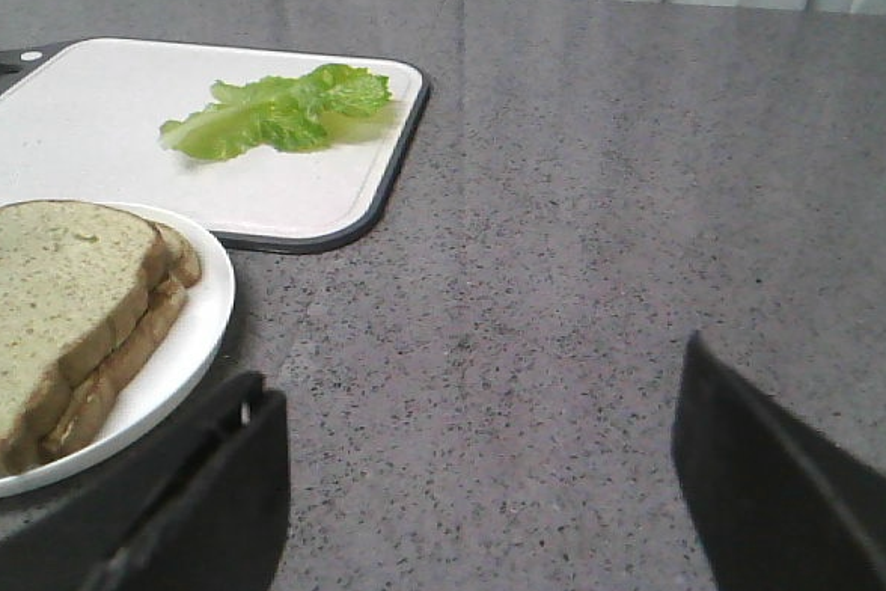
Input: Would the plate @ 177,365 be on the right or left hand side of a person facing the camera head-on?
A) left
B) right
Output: B) right
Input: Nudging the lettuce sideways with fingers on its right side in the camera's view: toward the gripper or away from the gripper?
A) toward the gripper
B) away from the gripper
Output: B) away from the gripper
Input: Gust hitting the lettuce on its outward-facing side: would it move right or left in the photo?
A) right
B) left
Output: A) right
